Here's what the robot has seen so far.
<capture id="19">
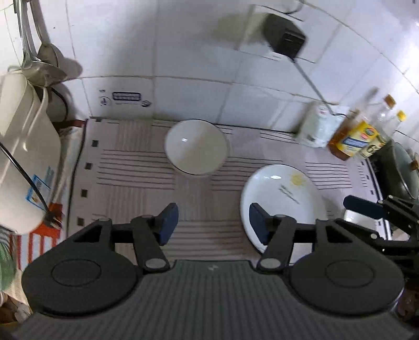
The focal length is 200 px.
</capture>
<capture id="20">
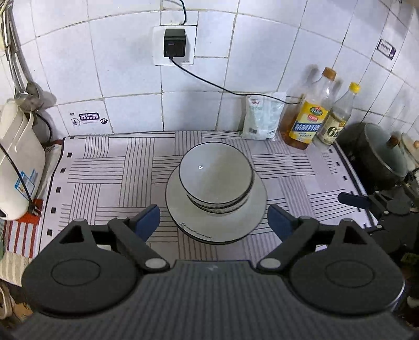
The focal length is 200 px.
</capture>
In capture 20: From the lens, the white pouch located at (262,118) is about 48.7 centimetres away.
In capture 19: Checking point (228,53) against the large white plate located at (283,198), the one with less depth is point (228,53).
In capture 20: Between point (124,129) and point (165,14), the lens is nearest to point (165,14).
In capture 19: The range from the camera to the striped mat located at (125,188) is 34.3 centimetres.
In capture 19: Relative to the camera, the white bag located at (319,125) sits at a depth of 42.1 centimetres.
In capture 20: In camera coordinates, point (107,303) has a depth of 3.9 centimetres.
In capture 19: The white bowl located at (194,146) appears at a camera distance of 38.9 centimetres.
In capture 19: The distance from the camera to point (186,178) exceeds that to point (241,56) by 7.5 centimetres.
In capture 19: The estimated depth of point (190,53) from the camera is 29.3 centimetres.
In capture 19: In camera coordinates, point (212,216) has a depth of 35.5 centimetres.
